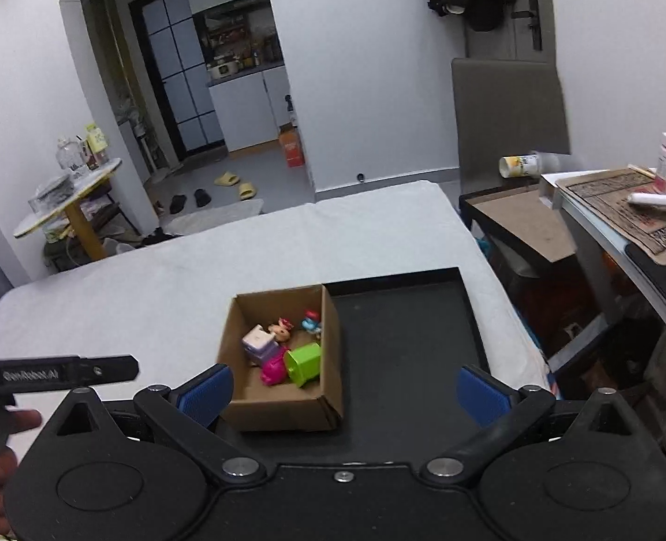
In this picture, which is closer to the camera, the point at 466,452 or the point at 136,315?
the point at 466,452

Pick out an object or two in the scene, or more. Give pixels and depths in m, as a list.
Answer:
- black tray [403, 330]: 0.552 m
- open cardboard box [331, 348]: 0.483 m
- cluttered side desk [622, 208]: 0.321 m
- shallow cardboard-lined tray [521, 222]: 0.743 m
- green block [304, 361]: 0.476 m
- lilac box toy [259, 344]: 0.518 m

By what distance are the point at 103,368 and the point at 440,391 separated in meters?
0.421

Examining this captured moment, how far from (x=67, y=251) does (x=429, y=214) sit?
1.727 m

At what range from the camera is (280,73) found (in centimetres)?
256.9

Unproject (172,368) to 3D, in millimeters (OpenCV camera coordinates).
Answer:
(-306, 183, 589)

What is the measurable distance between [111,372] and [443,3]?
155.7 cm

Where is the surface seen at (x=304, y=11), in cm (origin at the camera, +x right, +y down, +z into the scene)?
(-14.9, -126.0, 134.4)

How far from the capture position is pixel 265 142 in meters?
2.948

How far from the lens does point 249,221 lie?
977mm

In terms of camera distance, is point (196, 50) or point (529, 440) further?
point (196, 50)

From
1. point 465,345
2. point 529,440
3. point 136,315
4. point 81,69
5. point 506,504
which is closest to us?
point 506,504

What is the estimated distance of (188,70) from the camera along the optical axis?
290.4 cm

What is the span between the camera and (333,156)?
1.838 meters

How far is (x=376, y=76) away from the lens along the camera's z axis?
1.563 metres

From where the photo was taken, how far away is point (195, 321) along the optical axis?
68.5cm

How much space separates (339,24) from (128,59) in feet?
8.880

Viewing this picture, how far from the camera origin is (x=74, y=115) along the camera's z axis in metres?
1.453
